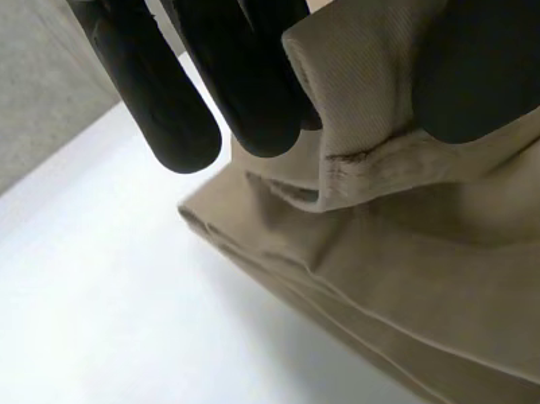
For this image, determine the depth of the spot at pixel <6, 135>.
602 millimeters
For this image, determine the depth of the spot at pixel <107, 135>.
583 millimeters
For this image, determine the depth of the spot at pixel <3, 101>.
591 millimeters
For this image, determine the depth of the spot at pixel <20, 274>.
453 millimeters
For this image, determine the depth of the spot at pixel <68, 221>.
478 millimeters
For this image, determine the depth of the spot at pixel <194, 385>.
293 millimeters
